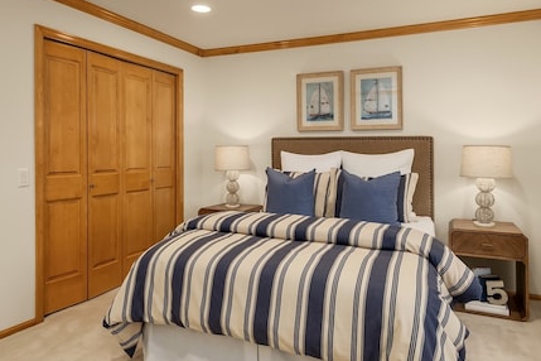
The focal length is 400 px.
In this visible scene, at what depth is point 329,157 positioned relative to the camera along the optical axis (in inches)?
148

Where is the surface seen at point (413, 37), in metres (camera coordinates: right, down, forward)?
(1.32, -1.32, 3.71)

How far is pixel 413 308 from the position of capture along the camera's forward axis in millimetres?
1623

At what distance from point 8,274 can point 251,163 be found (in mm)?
2487

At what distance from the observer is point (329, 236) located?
226cm

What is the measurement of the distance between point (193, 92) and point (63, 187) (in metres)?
1.88

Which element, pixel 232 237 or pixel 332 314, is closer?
pixel 332 314

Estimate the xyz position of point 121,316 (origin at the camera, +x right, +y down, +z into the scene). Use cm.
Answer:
(-81, 74, 222)

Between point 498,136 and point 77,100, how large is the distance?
3515mm

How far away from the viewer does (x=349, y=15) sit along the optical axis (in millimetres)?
3447

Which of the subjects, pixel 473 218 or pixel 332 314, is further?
pixel 473 218

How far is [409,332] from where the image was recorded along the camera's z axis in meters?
1.58

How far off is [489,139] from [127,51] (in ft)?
10.8

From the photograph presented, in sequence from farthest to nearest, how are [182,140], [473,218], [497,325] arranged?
[182,140], [473,218], [497,325]

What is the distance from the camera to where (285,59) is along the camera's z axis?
4.28 m

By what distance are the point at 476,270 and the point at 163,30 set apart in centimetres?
352

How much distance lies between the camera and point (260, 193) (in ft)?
14.7

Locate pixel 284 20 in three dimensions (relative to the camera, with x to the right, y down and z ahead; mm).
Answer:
(126, -1420, 3598)

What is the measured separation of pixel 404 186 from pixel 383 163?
33 centimetres

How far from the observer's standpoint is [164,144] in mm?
4232

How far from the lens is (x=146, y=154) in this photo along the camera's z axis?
3.99 m

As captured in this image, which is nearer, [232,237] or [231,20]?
[232,237]

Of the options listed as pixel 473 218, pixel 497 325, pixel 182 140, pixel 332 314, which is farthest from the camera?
pixel 182 140
